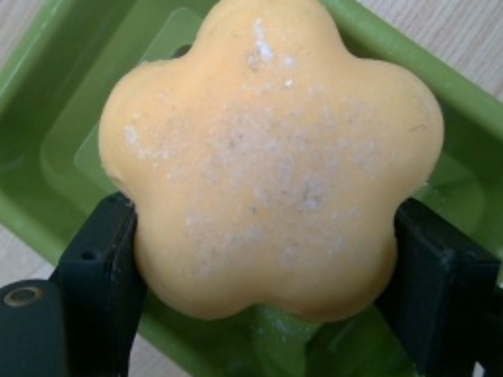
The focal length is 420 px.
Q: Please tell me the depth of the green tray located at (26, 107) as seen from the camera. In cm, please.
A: 10.8 centimeters
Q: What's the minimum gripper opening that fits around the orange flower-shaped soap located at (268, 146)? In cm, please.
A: 6.3 centimeters
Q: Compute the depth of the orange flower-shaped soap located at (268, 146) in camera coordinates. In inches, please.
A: 2.9 inches
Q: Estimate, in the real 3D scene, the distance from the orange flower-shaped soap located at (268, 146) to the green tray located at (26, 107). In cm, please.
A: 6.9 centimeters
